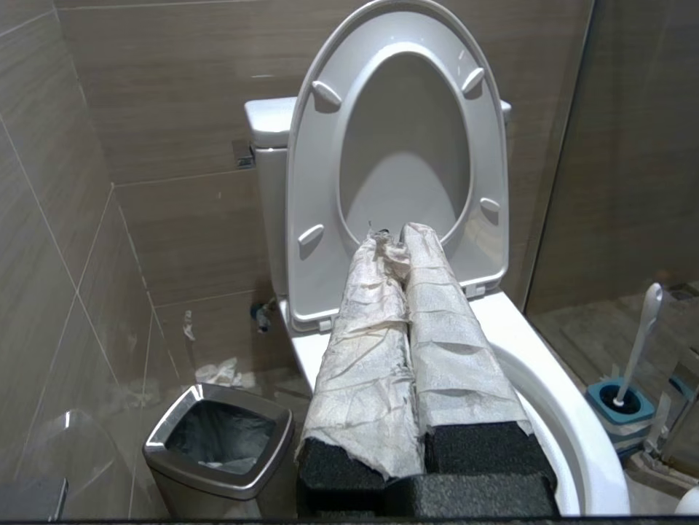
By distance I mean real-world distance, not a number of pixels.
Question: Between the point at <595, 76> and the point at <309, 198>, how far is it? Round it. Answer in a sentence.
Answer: My estimate is 73 centimeters.

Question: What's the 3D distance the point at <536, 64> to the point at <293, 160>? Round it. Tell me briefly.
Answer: Around 64 centimeters, point to point.

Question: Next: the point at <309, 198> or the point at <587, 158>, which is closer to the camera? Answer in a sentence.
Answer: The nearer one is the point at <309, 198>.

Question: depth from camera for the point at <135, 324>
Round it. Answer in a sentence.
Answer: The depth is 94 centimeters.

